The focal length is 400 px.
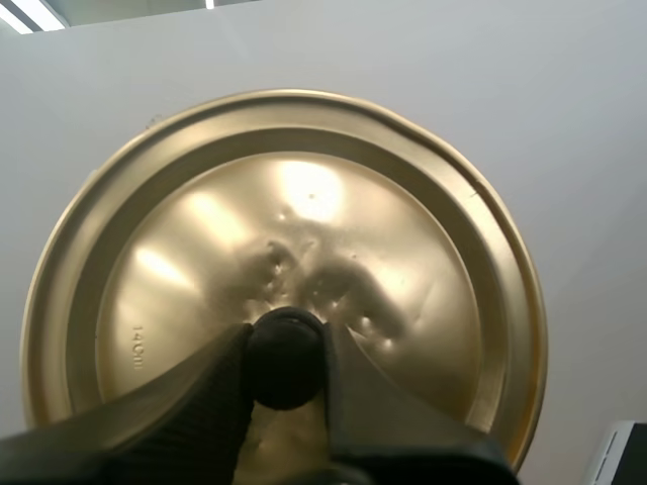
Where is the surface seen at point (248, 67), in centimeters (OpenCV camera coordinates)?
(-7.3, -15.4, 34.6)

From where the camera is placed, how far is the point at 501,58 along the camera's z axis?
0.418 m

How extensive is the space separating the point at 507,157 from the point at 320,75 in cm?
23.5

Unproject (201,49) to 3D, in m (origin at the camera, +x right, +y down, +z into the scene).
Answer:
(-0.110, -0.165, 0.333)

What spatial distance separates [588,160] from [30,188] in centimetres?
58.6

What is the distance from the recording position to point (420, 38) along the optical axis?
0.388 meters

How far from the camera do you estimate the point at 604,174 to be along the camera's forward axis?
1.602 ft

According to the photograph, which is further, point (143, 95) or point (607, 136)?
point (607, 136)

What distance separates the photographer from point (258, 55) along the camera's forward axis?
345 mm

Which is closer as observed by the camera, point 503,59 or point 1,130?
point 1,130

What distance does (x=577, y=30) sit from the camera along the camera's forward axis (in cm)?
43.9

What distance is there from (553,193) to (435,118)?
187mm

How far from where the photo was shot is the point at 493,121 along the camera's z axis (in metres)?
0.433

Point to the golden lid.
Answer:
(303, 222)

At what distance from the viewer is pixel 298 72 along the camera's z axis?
14.15 inches

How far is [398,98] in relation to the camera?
0.395 metres

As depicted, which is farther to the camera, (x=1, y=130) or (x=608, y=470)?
(x=608, y=470)

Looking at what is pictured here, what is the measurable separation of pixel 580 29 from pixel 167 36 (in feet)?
1.444
